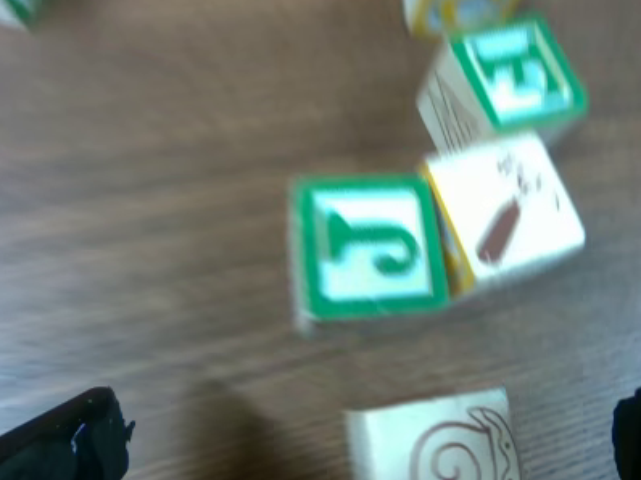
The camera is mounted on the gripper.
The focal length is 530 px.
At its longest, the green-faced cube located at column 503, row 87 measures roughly 4.4 centimetres.
